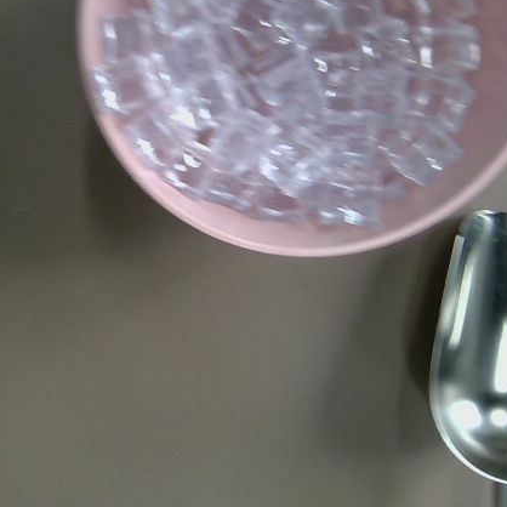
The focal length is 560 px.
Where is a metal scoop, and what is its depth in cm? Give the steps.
Location: (494, 385)
Opposite edges: (494, 212), (494, 480)
Apparent span = 480 - 212 = 268 px
True span ≈ 14.9 cm
Distance from the camera = focal length · true span / apparent span = 560 · 14.9 / 268 = 31.1 cm
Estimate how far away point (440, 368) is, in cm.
32.5
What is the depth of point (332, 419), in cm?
35.4
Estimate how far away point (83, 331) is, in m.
0.352
